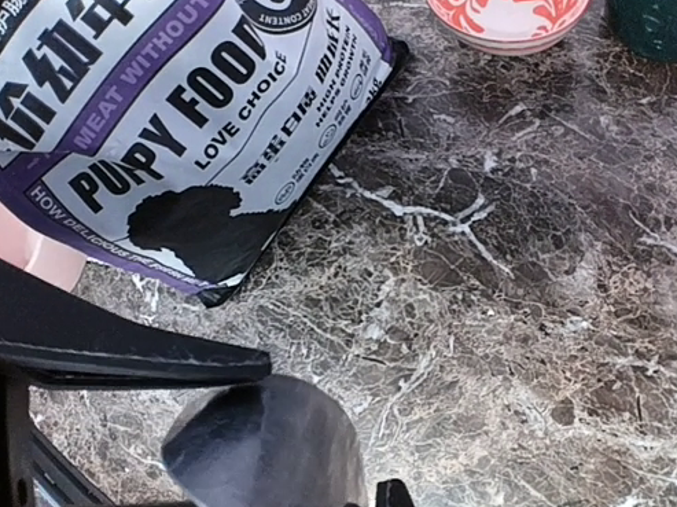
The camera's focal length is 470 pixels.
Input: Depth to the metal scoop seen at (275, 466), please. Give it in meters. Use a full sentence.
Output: The distance from the camera to the metal scoop seen at (275, 466) is 0.081 metres.
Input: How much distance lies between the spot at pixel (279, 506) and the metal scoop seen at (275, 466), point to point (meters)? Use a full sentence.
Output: The straight-line distance between the spot at pixel (279, 506) and the metal scoop seen at (275, 466) is 0.010 metres.
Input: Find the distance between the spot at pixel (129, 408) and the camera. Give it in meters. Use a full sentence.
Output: The distance from the camera to the spot at pixel (129, 408) is 0.370 metres.
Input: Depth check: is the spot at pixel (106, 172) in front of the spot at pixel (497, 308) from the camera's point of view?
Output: yes
